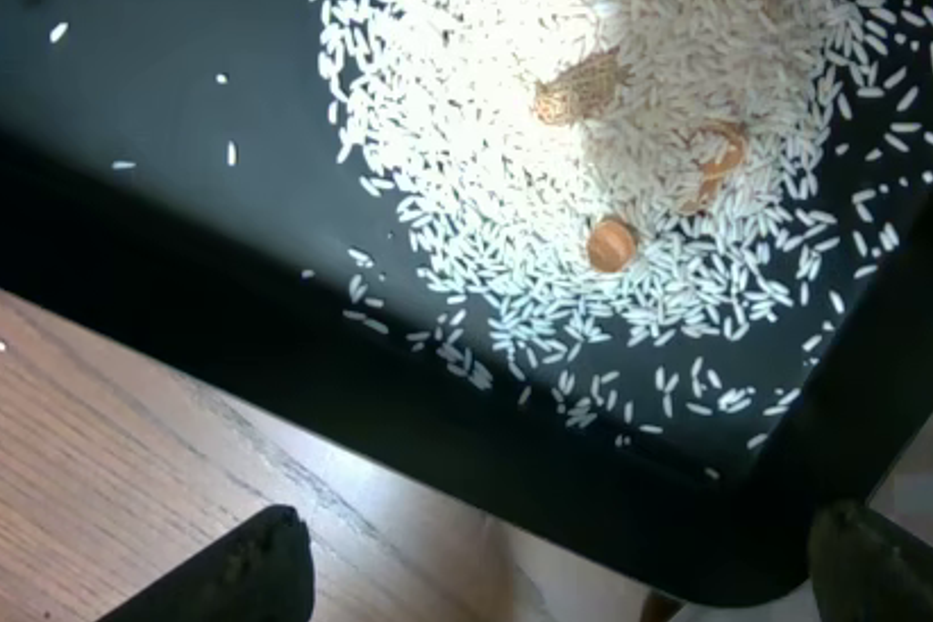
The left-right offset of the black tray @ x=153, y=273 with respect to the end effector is 10.7 cm to the left.
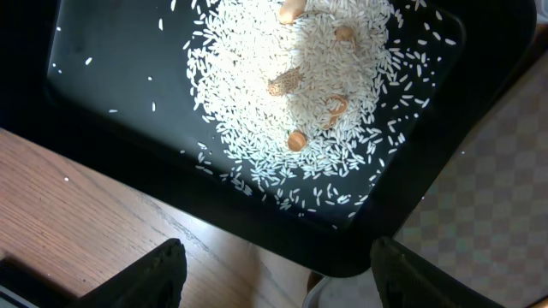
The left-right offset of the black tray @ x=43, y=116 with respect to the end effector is 16.1 cm to the left.
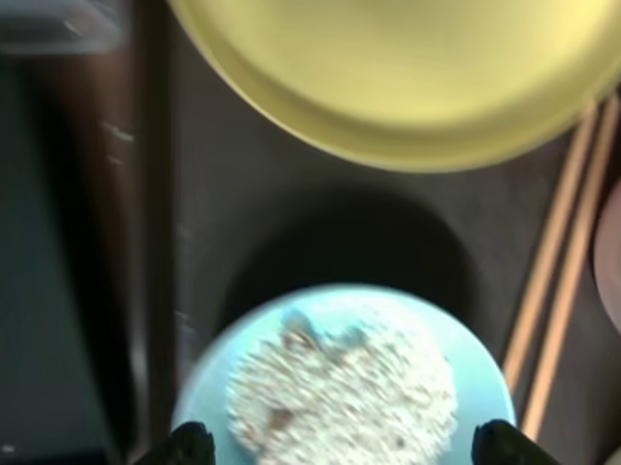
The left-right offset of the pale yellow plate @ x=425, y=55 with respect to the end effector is 3.3 cm to the right.
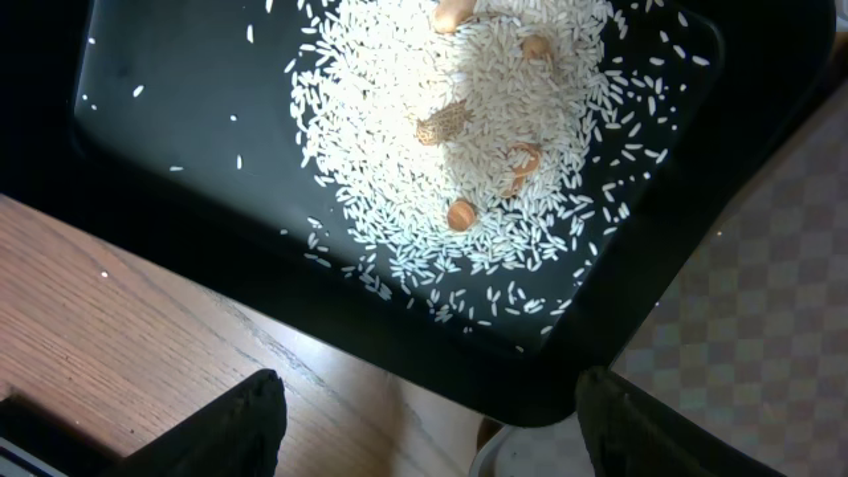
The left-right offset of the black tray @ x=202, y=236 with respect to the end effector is 10.3 cm to the left.
